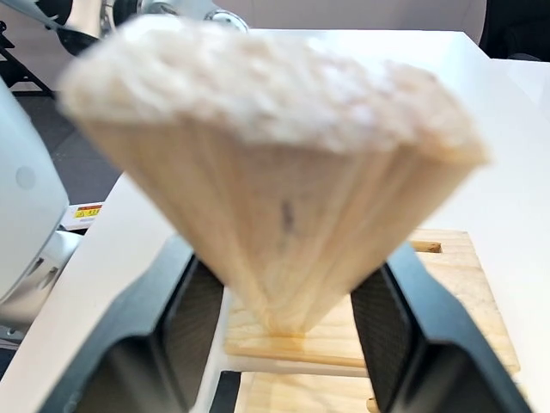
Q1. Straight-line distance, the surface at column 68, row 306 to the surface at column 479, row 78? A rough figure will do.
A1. 0.75 meters

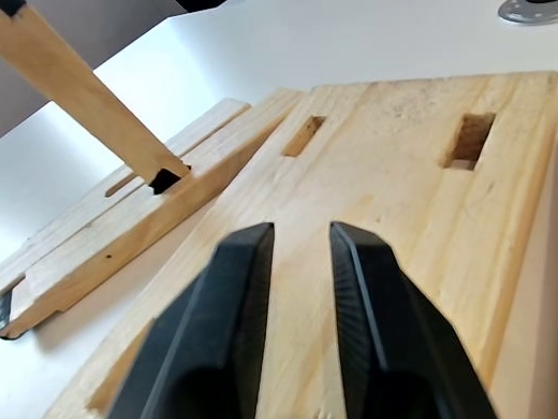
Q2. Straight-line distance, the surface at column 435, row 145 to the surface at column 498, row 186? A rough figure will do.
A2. 0.03 meters

